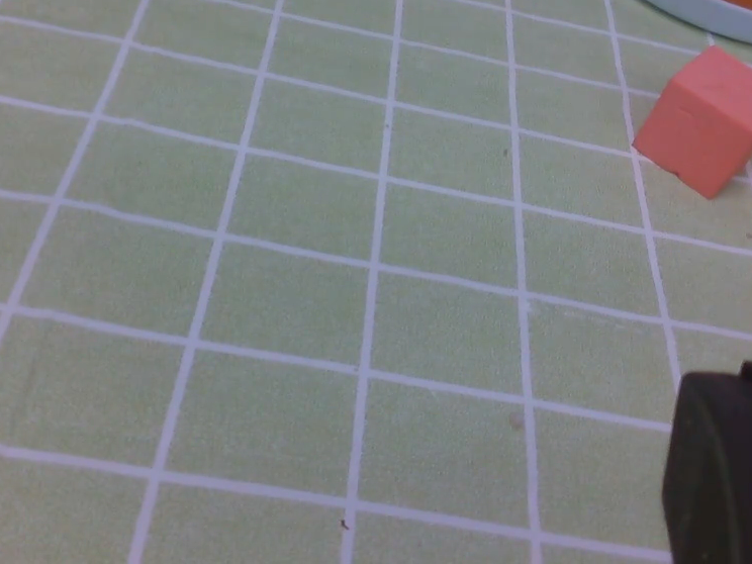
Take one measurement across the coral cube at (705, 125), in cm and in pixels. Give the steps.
Real span ~ 4.6 cm
Endpoints: (672, 172), (748, 65)
Apparent span = sqrt((748 - 672)**2 + (172 - 65)**2) = 131 px
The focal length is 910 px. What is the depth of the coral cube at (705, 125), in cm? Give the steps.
Distance = focal length * real span / apparent span = 910 * 4.6 / 131 = 32.0 cm
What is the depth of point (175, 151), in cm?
29.1
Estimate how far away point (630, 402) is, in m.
0.264
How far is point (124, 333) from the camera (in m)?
0.242
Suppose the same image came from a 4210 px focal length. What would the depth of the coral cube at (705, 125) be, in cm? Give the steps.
Distance = focal length * real span / apparent span = 4210 * 4.6 / 131 = 147.8 cm
